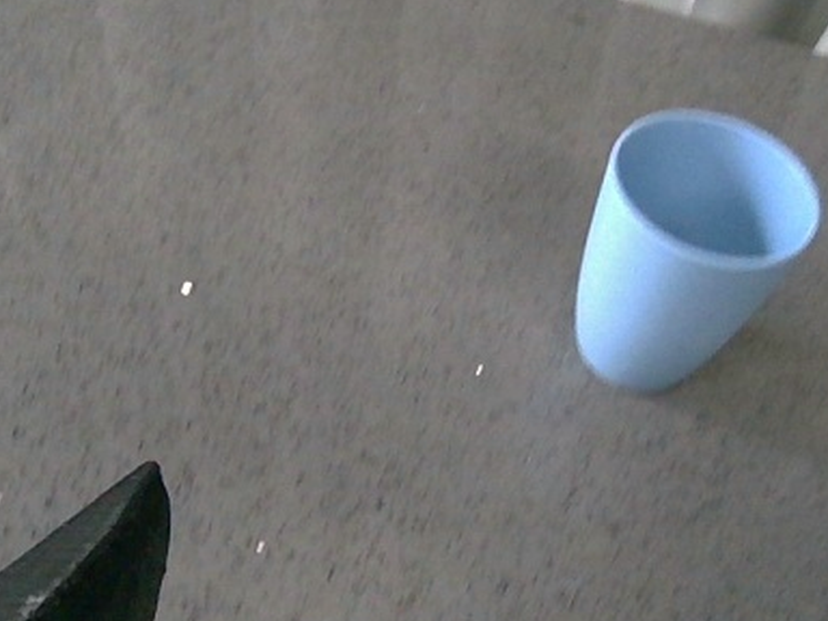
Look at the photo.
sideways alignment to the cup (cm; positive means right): +10
